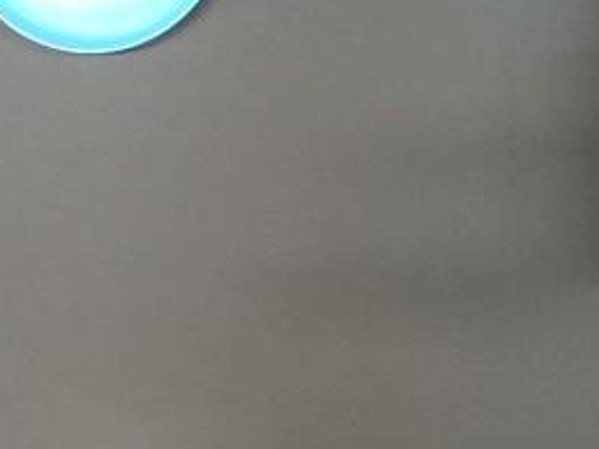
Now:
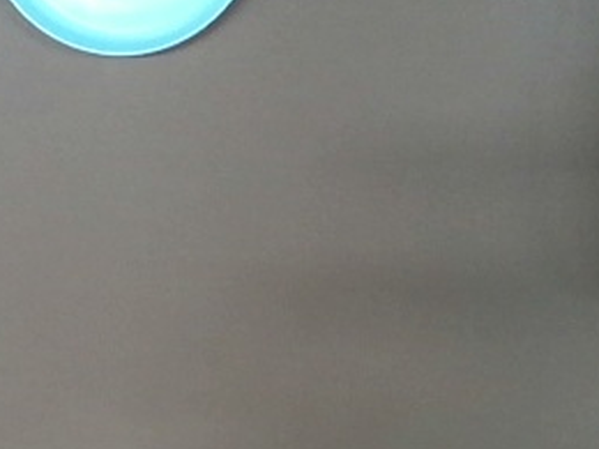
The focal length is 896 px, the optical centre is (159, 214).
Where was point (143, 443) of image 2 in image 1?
[132, 439]
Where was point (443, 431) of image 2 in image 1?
[431, 419]
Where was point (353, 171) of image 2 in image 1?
[331, 162]
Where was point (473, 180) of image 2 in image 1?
[451, 167]
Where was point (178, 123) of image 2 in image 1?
[155, 119]
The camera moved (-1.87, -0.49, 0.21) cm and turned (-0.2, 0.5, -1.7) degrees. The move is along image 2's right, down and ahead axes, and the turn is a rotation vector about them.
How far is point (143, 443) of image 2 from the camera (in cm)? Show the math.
In image 1: (132, 439)
Lens distortion: small
With the camera's turn undone = (132, 439) rotated by (0.2, -0.5, 1.7) degrees = (118, 435)
Shift in x = 118 - 143 = -25 px
Pixels from centre = 118 - 159 = -41 px
Depth = (focal length * move right - pixels from centre * move ahead) / shift = (896 * (-1.87) - (-41) * 0.21) / (-25) = (-1675.52 - (-8.61)) / (-25) = -1666.91 / (-25) = 66.7 cm
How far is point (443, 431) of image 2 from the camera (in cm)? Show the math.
In image 1: (431, 419)
Lens distortion: small
With the camera's turn undone = (431, 419) rotated by (0.2, -0.5, 1.7) degrees = (416, 423)
Shift in x = 416 - 443 = -27 px
Pixels from centre = 416 - 159 = 257 px
Depth = (focal length * move right - pixels from centre * move ahead) / shift = (896 * (-1.87) - 257 * 0.21) / (-27) = (-1675.52 - 53.97) / (-27) = -1729.49 / (-27) = 64.1 cm
